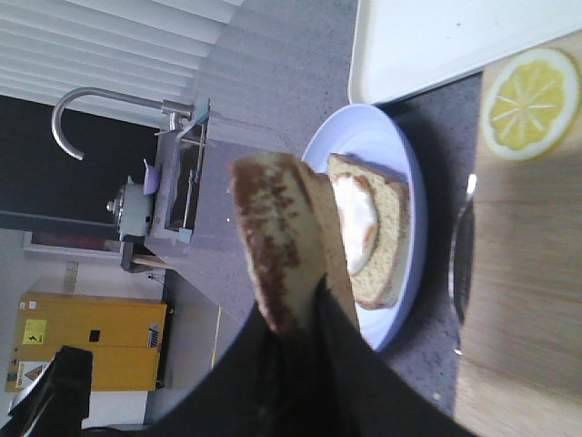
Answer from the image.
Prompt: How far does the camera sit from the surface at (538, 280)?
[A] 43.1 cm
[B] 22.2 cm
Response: [B]

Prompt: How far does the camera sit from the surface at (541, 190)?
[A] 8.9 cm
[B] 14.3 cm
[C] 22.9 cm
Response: [C]

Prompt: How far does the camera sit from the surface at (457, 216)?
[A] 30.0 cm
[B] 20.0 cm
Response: [A]

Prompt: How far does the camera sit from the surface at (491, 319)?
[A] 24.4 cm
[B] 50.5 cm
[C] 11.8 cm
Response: [A]

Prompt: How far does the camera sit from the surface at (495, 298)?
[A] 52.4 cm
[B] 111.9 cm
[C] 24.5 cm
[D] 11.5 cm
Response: [C]

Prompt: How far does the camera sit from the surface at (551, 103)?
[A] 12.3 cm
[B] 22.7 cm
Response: [B]

